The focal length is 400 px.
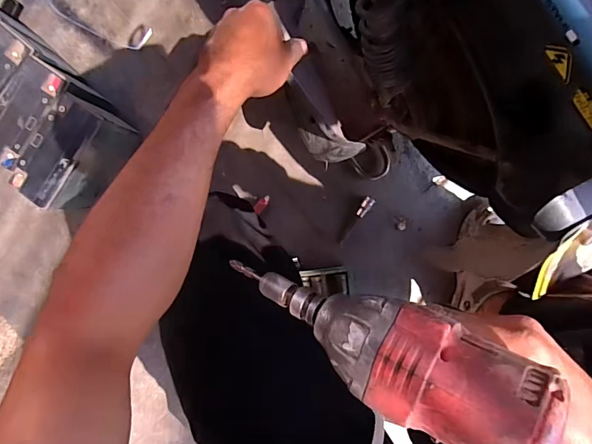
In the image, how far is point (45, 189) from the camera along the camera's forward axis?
1.978ft

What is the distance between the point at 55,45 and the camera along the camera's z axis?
0.756 metres

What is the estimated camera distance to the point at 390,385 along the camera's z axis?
8.13 inches

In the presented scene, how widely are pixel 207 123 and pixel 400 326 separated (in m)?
0.218

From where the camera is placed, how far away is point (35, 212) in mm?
776

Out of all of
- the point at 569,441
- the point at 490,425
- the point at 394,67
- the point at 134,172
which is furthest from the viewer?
the point at 394,67

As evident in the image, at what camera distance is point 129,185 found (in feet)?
1.045

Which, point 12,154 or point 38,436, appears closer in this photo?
point 38,436

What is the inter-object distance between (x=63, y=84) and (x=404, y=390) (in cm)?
64.9

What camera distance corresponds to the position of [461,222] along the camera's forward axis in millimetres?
749

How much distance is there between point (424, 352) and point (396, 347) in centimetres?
1.4

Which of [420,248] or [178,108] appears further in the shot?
[420,248]

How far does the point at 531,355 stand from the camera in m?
0.236

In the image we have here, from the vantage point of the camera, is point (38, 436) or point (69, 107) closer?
point (38, 436)

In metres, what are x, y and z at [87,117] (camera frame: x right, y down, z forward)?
(-0.321, -0.162, 0.598)

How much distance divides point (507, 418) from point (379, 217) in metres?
0.584

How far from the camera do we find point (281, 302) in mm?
273

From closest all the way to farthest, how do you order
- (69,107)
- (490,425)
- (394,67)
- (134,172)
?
(490,425) → (134,172) → (394,67) → (69,107)

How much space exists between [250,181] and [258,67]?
1.401 feet

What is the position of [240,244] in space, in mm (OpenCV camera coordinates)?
(-70, 28, 504)

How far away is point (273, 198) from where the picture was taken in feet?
2.540

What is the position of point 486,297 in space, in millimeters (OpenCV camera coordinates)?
(299, 120, 666)

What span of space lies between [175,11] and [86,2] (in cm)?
18.5
